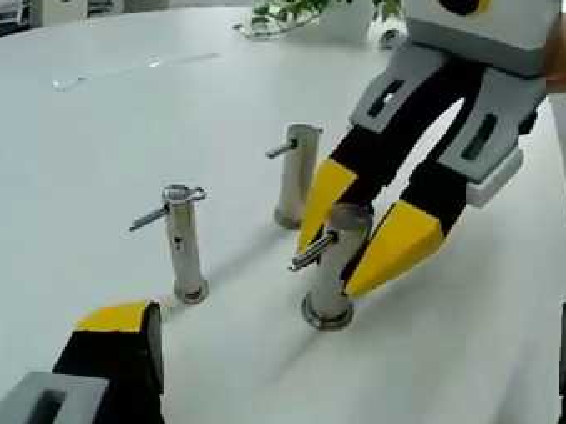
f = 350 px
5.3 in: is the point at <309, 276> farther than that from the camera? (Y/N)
Y
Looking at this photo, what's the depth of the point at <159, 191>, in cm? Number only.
24.9
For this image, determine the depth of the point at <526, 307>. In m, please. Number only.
0.181
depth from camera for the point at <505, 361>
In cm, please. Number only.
15.2
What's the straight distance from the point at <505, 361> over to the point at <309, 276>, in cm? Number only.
12.1
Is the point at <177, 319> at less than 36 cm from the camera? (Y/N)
Y
